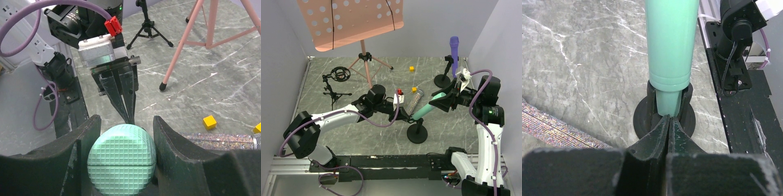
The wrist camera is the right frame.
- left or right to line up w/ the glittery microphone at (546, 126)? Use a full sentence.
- The glittery microphone at (546, 126) is positioned to the gripper's left.
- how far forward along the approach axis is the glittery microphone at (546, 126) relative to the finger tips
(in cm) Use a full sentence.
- To be level with the glittery microphone at (546, 126), the gripper must still advance 5.1 cm.
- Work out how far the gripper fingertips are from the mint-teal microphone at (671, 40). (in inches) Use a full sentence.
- The mint-teal microphone at (671, 40) sits 2.6 in from the gripper's fingertips.
